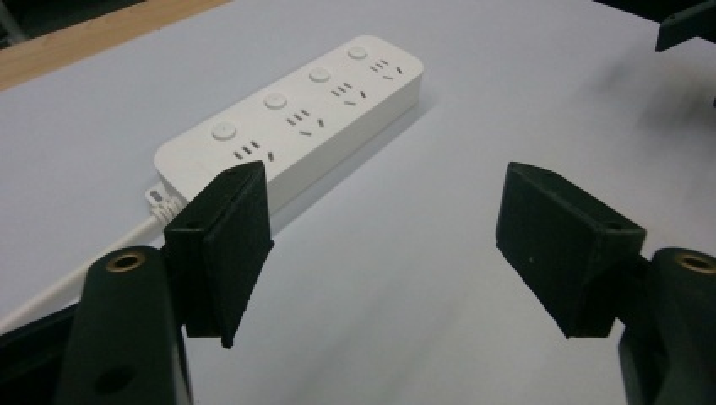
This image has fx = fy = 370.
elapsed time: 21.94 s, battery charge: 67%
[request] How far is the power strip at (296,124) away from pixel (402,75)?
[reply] Best guess: 9.5cm.
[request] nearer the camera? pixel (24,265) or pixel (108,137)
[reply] Pixel (24,265) is closer.
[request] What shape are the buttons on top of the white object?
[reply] Round
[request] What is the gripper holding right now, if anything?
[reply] Nothing, it's empty
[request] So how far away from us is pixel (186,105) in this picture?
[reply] Its depth is about 29.2cm.
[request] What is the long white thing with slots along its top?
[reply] It is a power strip with several outlets.
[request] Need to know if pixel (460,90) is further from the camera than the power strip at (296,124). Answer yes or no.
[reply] Yes.
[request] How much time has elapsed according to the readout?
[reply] The elapsed time is 21.94 s.
